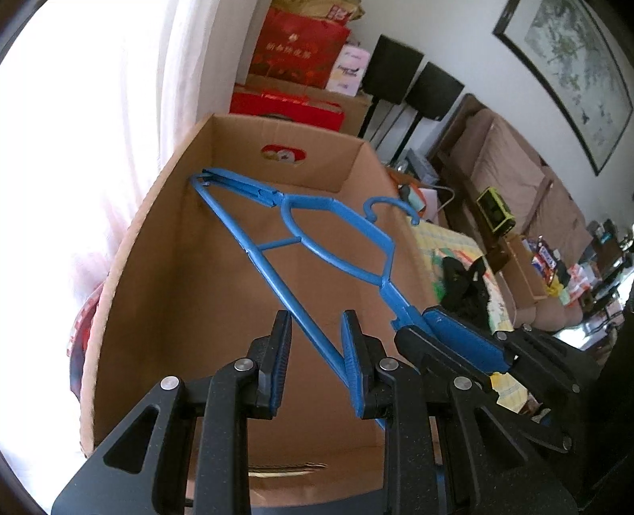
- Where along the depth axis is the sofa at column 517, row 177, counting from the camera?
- It's 83.0 cm away.
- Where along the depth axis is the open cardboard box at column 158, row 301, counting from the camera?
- It's 18.5 cm away.
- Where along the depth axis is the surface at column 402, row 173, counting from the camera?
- It's 84.4 cm away.
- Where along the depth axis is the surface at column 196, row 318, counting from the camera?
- It's 22.0 cm away.
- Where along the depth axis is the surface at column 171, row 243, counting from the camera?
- It's 21.2 cm away.
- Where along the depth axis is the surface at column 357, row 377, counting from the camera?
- It's 7.5 cm away.
